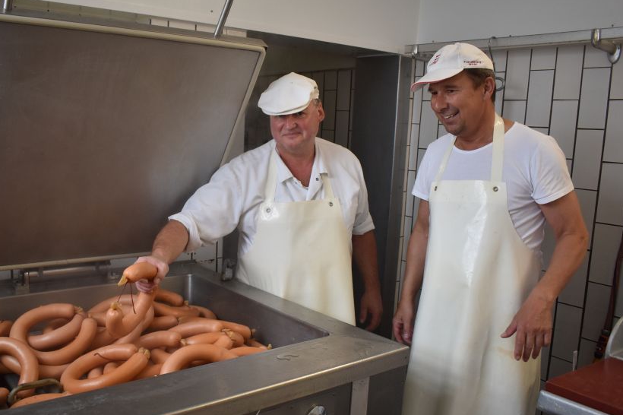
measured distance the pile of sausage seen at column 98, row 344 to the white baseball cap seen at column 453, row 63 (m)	1.4
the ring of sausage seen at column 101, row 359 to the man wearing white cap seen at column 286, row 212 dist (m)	0.8
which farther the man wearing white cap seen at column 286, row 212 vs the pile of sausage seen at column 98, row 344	man wearing white cap
